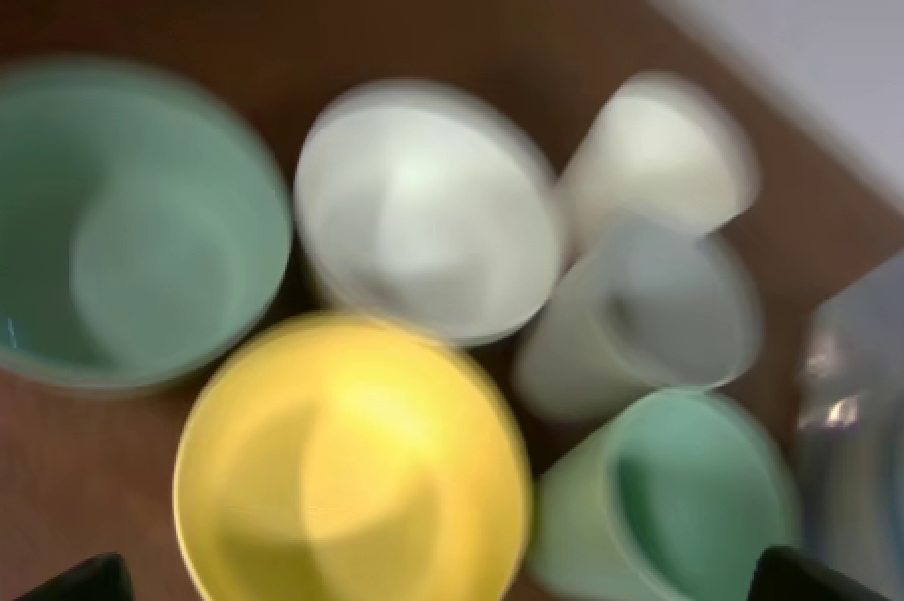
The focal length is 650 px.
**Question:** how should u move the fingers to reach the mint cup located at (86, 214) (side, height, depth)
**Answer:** Left by 5.8 inches; up by 0.4 inches; forward by 7.2 inches

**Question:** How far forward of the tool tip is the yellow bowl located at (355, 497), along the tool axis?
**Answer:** Roughly 5.3 inches

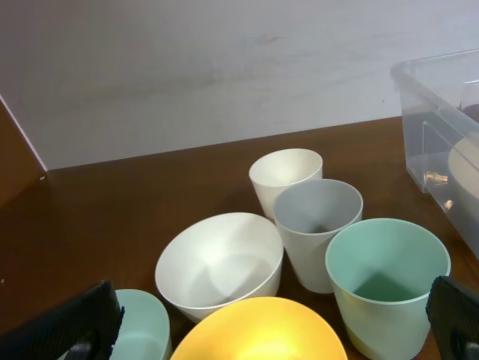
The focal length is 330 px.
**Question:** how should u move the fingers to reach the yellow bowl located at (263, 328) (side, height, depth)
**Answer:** Left by 0.4 inches; down by 5.4 inches; forward by 3.9 inches

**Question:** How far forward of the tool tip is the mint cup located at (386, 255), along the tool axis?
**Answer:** Roughly 5.2 inches

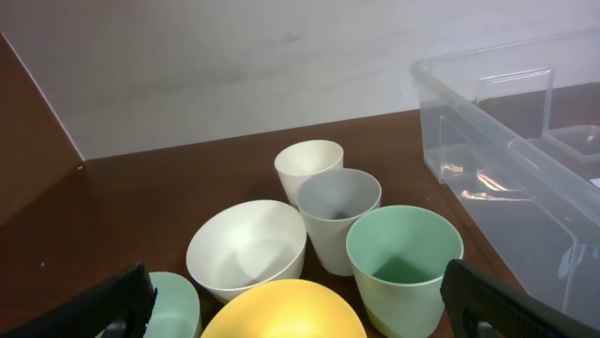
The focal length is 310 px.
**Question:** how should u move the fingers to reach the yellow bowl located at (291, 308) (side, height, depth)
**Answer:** Left by 0.3 inches; down by 5.3 inches; forward by 3.9 inches

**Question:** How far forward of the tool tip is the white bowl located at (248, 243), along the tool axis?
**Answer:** Roughly 8.3 inches

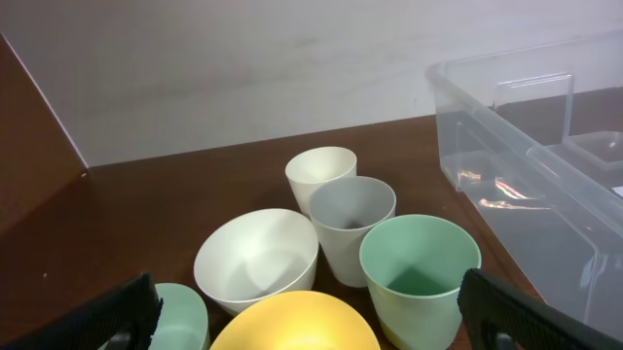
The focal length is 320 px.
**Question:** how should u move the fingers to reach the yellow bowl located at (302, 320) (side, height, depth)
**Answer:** Left by 0.3 inches; down by 5.3 inches; forward by 3.9 inches

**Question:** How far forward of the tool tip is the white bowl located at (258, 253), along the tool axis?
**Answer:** Roughly 8.3 inches

